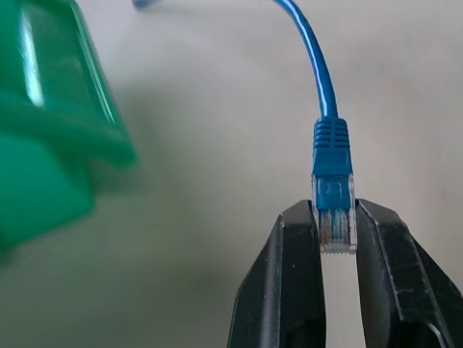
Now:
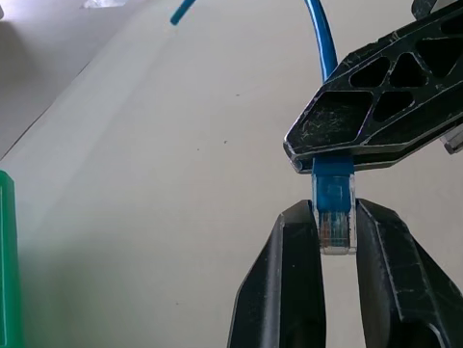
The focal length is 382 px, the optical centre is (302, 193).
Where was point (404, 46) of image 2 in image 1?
moved
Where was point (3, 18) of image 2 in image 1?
out of view
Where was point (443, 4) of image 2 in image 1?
out of view
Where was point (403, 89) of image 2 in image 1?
moved
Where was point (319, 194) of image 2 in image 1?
on the gripper
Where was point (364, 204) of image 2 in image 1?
on the gripper
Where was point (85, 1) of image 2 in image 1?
out of view
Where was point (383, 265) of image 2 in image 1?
on the gripper
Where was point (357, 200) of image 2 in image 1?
on the gripper
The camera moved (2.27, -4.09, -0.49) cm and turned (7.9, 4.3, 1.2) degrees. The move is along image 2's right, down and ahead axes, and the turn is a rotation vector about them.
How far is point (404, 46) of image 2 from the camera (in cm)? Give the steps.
Same point in image 1: it moved, so can't triangulate
Depth by eye ≈ 9.7 cm
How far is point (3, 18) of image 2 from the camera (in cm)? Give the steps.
Same point in image 1: out of view, so can't triangulate
Depth by eye ≈ 43.8 cm
